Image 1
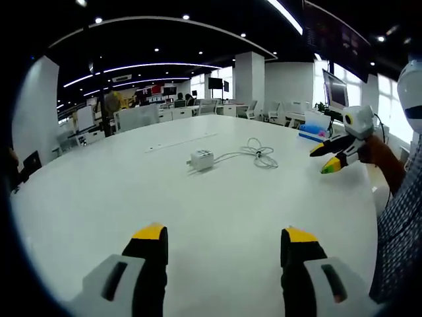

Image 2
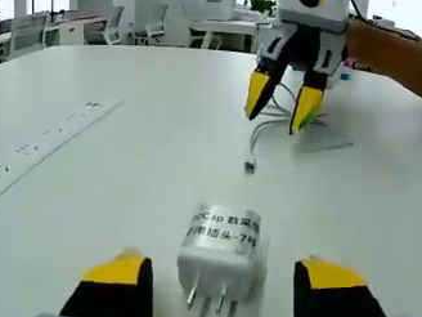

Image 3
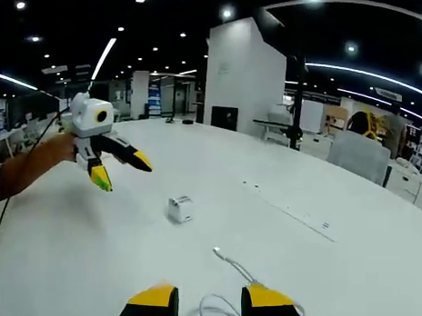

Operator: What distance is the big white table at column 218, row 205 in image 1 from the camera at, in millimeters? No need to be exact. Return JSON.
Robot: {"value_mm": 208}
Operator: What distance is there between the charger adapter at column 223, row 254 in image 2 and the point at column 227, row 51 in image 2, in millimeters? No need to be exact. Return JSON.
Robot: {"value_mm": 681}
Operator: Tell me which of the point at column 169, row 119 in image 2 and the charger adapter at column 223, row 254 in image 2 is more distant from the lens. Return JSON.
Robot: {"value": "point at column 169, row 119 in image 2"}
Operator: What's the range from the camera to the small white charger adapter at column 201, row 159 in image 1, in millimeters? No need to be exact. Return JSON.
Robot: {"value_mm": 293}
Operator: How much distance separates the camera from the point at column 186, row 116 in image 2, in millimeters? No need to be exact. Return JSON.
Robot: {"value_mm": 334}
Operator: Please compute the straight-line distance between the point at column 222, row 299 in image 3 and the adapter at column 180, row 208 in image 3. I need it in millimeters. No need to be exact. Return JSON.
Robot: {"value_mm": 167}
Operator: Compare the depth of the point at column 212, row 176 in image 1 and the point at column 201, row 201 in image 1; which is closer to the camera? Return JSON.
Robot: {"value": "point at column 201, row 201 in image 1"}
